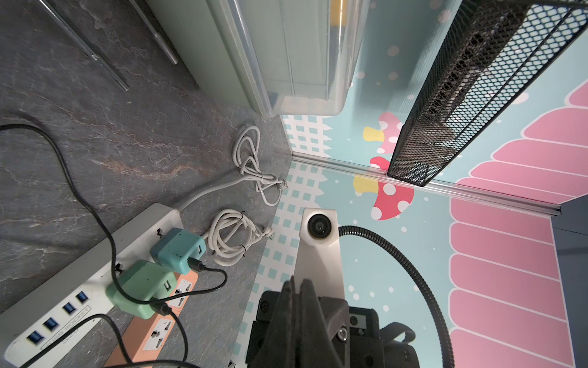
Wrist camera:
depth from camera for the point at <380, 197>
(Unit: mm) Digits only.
817
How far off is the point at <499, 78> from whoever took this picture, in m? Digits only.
0.230
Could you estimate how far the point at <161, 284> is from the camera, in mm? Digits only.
207
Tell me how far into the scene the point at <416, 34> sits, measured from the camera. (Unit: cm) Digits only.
38.6
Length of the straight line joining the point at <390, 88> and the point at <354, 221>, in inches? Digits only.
18.3
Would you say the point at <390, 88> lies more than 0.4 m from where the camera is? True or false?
true
